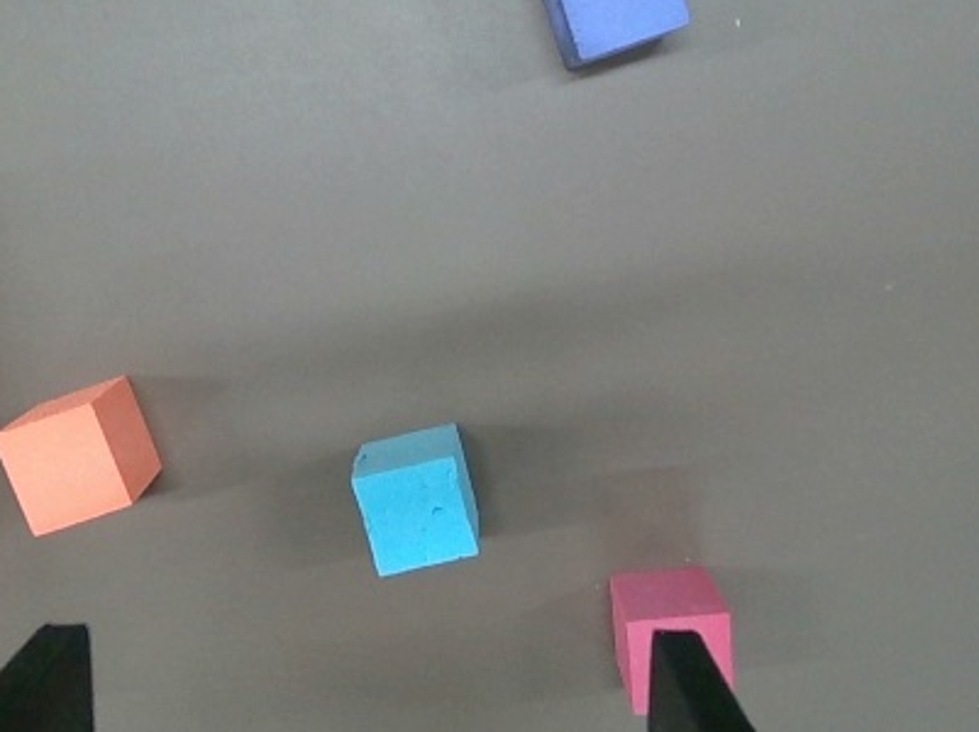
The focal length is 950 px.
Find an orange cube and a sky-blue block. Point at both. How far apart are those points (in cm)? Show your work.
Orange cube: pixel (81, 455), depth ≈ 51.4 cm
Sky-blue block: pixel (413, 477), depth ≈ 51.0 cm
Gap across the image ≈ 18.1 cm
Depth gap = 51.4 - 51.0 = 0.4 cm
Straight-line distance = √(gap across the image² + depth gap²) = √(18.1² + 0.4²) = 18.1 cm
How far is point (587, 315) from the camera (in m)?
0.559
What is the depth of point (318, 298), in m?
0.559
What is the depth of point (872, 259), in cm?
55.2
